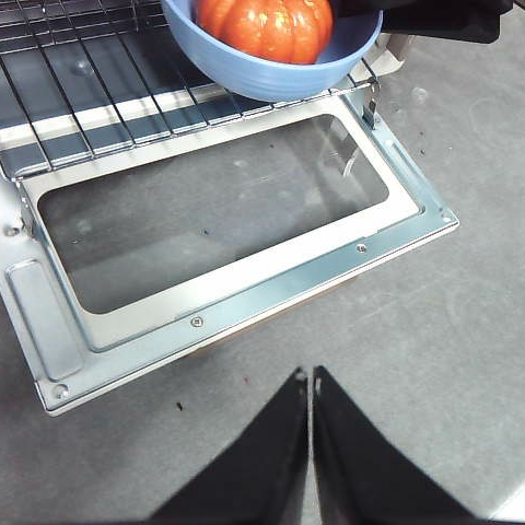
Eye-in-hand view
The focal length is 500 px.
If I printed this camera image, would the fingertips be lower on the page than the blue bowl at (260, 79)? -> Yep
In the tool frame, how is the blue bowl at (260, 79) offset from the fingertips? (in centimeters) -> 2.8 to the left, 7.0 up, 17.5 forward
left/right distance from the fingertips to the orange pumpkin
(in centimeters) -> 1.3 to the left
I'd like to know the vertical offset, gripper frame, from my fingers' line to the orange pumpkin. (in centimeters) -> 9.3 up
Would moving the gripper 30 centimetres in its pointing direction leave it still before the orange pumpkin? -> Nope
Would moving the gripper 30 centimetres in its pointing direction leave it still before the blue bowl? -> Nope
